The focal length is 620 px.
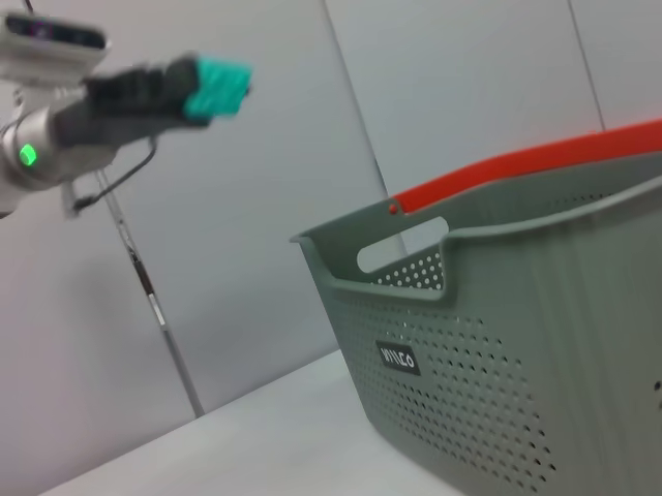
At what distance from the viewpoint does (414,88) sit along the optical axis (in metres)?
0.774

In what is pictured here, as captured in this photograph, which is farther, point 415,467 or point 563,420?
point 415,467

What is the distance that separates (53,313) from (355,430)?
0.404 meters

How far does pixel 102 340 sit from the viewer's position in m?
0.788

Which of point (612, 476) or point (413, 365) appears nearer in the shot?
point (612, 476)

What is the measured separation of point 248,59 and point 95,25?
0.189 m

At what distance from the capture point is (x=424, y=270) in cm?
65.8

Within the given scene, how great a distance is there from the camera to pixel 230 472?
623 millimetres

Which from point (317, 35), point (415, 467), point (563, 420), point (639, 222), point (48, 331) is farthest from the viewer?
point (317, 35)

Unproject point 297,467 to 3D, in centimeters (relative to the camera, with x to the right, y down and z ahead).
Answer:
(-3.7, 20.1, 58.4)

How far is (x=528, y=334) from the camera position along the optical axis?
31.4 centimetres

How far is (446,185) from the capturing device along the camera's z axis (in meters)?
0.669

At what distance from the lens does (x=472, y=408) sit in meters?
0.387

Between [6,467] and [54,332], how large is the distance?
0.170 metres

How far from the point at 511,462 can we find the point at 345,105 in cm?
62.1

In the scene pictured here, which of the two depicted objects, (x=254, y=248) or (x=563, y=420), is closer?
(x=563, y=420)

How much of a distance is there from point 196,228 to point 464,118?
1.209ft

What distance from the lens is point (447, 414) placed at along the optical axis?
0.419 metres

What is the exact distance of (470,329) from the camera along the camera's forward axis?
1.157ft

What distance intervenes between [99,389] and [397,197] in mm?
448

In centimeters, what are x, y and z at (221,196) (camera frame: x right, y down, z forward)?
(-15.4, -7.2, 83.3)

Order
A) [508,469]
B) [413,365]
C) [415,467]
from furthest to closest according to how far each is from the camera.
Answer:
1. [415,467]
2. [413,365]
3. [508,469]

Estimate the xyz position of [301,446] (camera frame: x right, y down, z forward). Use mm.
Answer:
(-36, 195, 624)
